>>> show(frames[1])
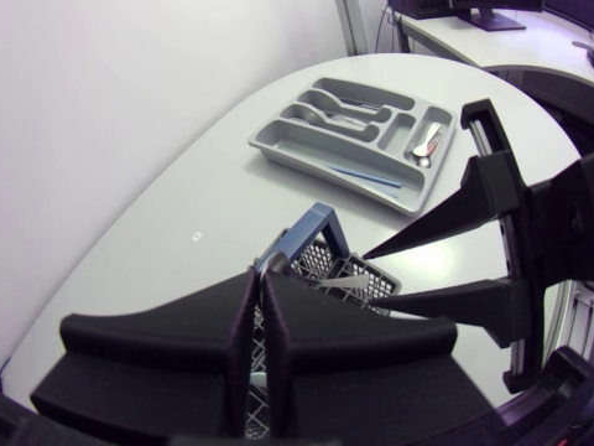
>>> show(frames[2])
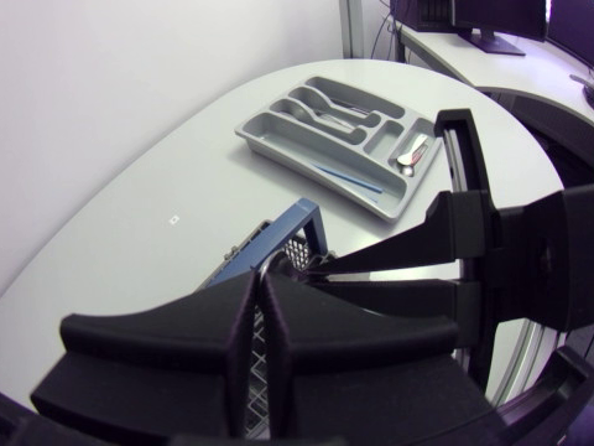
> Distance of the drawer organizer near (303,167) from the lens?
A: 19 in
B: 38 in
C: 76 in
A: 19 in
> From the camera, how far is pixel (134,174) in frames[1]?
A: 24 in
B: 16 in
A: 24 in
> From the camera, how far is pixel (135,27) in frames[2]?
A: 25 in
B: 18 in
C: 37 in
B: 18 in
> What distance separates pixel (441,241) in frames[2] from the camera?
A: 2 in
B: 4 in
B: 4 in
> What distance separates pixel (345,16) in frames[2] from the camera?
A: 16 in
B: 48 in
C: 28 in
C: 28 in
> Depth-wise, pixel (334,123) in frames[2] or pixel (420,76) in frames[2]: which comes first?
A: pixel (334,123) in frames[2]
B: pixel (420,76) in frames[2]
A: pixel (334,123) in frames[2]
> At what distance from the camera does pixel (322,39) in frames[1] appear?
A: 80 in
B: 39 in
B: 39 in
